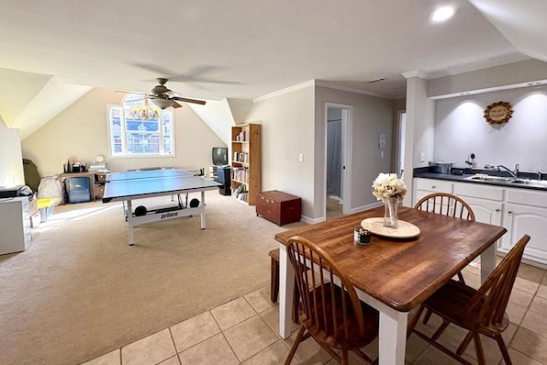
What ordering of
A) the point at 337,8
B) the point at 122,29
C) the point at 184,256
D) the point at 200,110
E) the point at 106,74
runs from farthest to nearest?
the point at 200,110
the point at 106,74
the point at 184,256
the point at 122,29
the point at 337,8

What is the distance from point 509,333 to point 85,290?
11.2 ft

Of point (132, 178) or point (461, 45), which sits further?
point (132, 178)

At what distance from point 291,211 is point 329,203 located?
1.79 meters

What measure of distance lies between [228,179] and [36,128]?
161 inches

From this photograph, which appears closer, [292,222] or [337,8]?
[337,8]

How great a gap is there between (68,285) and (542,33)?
4.31 m

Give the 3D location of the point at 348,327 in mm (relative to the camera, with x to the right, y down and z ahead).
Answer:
(367, 714, 1269)

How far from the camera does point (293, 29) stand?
2.27 m

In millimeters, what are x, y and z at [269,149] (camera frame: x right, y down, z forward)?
(-82, -662, 5254)

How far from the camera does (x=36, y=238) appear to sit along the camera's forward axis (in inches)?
143

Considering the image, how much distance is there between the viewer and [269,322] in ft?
6.36

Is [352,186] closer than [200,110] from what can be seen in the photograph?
Yes

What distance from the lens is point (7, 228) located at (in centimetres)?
315

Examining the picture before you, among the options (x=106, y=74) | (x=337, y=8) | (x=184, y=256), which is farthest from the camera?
(x=106, y=74)

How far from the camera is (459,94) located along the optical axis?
334 centimetres

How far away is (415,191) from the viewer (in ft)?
11.5

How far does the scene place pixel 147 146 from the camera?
7.06 m

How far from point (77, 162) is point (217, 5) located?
600cm

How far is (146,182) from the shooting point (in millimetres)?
4109

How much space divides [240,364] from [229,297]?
0.72m

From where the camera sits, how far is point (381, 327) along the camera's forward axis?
3.65 ft

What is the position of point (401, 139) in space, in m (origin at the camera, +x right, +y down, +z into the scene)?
(2.59, -0.86, 5.31)
